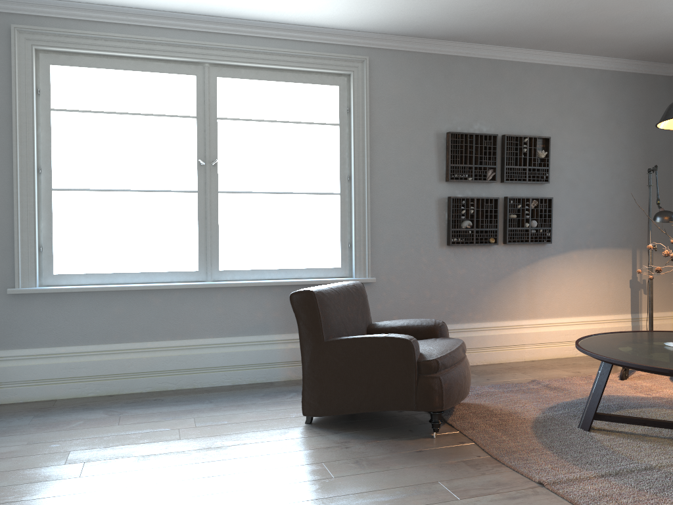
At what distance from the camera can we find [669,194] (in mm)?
5677

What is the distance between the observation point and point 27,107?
157 inches

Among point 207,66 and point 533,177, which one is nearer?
point 207,66

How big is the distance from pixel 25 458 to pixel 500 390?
2.90m

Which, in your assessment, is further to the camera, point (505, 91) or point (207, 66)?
point (505, 91)

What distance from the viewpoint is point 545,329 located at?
17.2ft

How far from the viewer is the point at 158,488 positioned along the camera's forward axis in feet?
8.31

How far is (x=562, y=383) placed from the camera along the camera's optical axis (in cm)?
419

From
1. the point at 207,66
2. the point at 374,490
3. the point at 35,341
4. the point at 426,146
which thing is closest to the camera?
the point at 374,490

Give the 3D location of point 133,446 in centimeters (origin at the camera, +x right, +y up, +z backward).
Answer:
(-107, -104, -307)

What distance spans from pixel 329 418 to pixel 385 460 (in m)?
0.74

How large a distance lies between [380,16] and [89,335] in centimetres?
313

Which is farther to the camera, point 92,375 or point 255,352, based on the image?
point 255,352

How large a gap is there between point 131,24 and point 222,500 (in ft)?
11.0

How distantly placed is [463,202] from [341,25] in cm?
174

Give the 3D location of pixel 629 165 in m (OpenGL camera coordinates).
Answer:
(2.79, 0.79, -5.53)

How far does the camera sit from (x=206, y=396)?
4056 millimetres

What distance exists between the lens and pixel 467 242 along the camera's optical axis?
498 centimetres

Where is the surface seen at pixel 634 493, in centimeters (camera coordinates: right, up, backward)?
(123, -101, -241)

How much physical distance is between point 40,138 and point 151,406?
6.62ft

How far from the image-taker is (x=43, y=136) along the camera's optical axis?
407 centimetres

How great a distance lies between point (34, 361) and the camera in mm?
4003

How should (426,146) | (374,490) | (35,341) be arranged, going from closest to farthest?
(374,490)
(35,341)
(426,146)
